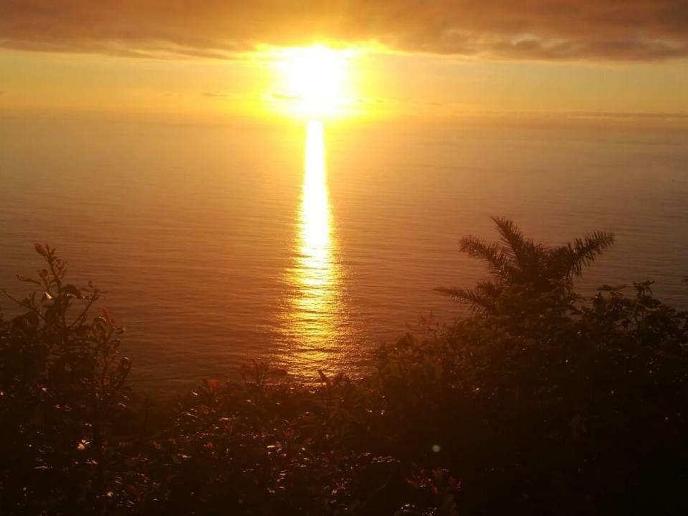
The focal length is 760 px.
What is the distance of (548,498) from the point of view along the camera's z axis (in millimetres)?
5443

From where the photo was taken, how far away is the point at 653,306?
22.5 feet

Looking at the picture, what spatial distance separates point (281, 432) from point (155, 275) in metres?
63.5

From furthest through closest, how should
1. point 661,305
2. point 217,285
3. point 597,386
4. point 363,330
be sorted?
point 217,285
point 363,330
point 661,305
point 597,386

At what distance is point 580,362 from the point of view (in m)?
6.21

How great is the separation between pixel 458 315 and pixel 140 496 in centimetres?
5281

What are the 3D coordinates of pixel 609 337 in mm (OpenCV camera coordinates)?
(2275, 680, 6451)

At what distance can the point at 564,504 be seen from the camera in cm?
534

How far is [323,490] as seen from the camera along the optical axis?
4.57 m

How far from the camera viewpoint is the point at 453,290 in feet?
75.7

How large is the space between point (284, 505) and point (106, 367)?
1.28m

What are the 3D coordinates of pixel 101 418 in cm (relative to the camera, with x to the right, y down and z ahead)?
(-137, 91, 439)

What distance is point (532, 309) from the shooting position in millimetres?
7250

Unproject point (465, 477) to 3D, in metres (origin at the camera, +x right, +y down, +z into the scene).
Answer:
(0.95, 1.71, 5.90)

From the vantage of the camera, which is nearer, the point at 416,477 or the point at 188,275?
the point at 416,477

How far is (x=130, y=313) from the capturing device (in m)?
55.0

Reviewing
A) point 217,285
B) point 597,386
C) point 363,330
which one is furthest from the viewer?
point 217,285

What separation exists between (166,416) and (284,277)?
63276 mm

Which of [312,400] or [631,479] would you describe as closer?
[631,479]

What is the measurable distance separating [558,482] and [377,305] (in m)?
53.7

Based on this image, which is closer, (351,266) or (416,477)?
(416,477)

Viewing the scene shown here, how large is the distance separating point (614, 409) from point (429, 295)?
54.5m

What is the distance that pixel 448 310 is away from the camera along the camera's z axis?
57.6 m
